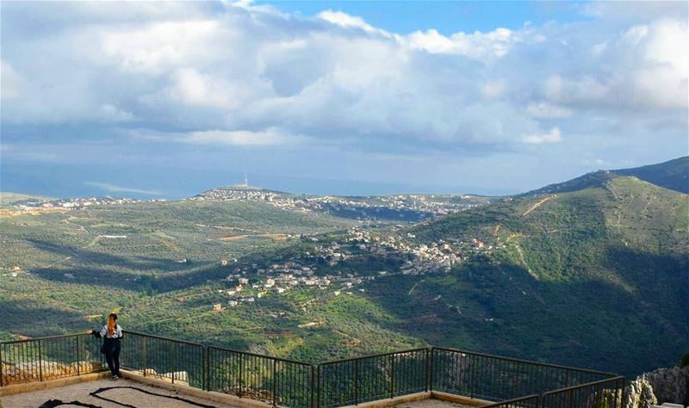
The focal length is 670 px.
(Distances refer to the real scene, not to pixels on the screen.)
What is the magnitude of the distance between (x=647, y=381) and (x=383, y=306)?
56894 mm

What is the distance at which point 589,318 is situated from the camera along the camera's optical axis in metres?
69.4

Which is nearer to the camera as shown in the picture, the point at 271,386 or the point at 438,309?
the point at 271,386

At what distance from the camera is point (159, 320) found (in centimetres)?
7000

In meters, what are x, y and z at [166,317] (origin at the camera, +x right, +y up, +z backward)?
(-19.21, -12.23, -72.38)

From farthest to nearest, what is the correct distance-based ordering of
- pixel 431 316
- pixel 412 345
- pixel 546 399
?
pixel 431 316 > pixel 412 345 > pixel 546 399

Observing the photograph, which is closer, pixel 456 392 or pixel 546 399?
pixel 546 399

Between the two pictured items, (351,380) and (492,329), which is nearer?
(351,380)

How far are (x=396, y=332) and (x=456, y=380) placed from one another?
47.3m

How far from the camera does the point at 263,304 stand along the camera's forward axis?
260 feet

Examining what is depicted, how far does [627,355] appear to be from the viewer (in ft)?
190

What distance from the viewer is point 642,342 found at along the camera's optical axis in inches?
2443

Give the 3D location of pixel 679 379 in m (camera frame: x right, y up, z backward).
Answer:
(11.30, -5.90, -22.56)

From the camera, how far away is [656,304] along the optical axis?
2776 inches

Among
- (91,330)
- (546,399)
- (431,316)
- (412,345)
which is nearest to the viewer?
(546,399)

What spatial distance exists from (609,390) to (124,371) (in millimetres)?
11755

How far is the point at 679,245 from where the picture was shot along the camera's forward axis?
79875mm

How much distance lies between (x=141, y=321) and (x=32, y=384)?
2279 inches

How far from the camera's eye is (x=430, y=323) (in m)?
69.8

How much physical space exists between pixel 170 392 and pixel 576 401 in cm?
921

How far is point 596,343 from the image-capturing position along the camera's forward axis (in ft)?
205

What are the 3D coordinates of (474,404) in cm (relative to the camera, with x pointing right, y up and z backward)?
(288, -447, -1490)

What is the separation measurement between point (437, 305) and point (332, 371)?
6168cm
